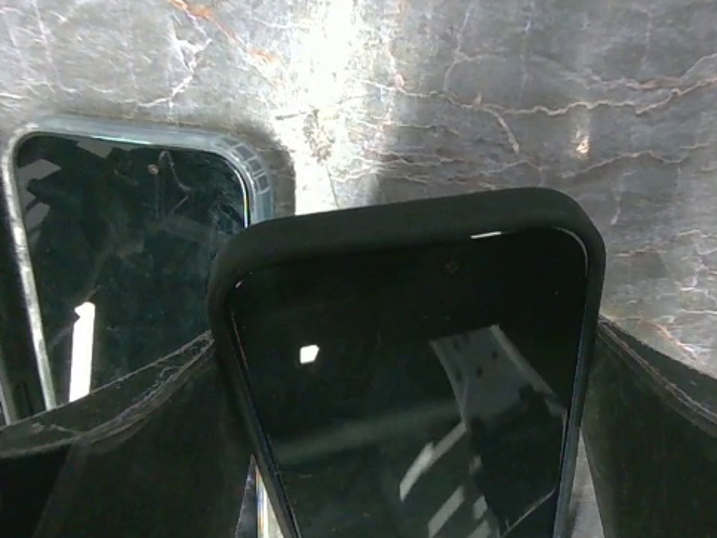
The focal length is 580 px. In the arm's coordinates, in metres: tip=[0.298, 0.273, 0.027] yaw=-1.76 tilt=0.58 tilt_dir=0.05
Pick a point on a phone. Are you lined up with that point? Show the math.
Phone: pixel (415, 384)
Going straight down, the gripper lands at: (419, 317)
Offset right in the image ≈ 0.005 m
Offset up in the image ≈ 0.001 m
Image right, in the arm's axes = (cos(yaw), sin(yaw)) = (cos(-1.76), sin(-1.76)) = (-0.188, -0.982)
Image up, in the arm's axes = (-sin(yaw), cos(yaw)) = (0.982, -0.188)
Move = offset right × image right + offset up × image up = 0.005 × (-0.188, -0.982) + 0.001 × (0.982, -0.188) = (0.000, -0.005) m
Target = tip + move = (0.298, 0.273) + (0.000, -0.005) = (0.298, 0.268) m
Length of the move = √(0.000² + (-0.005)²) = 0.005 m
Lined up (within 0.02 m)? 0.005 < 0.02, so yes
